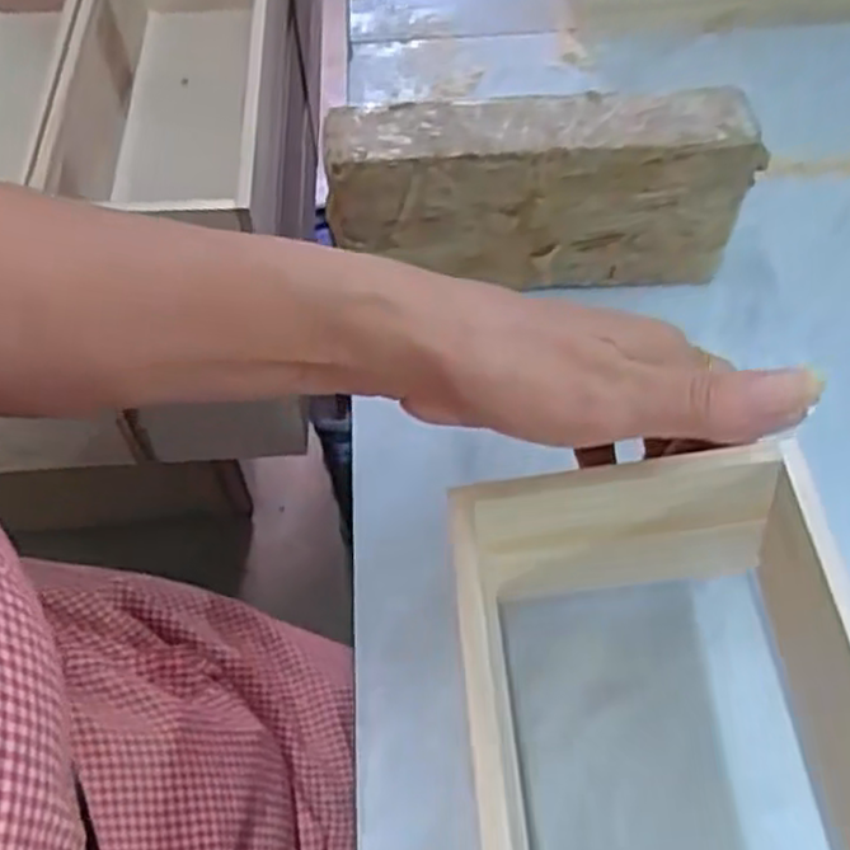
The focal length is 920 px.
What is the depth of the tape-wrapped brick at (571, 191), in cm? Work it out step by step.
Opposite edges: (327, 183), (765, 166)
True size ≈ 22.8 cm
Apparent size = √((765 − 327)² + (183 − 166)²) = 438 px
Distance = focal length × true size ÷ apparent size = 920 × 22.8 ÷ 438 = 47.9 cm
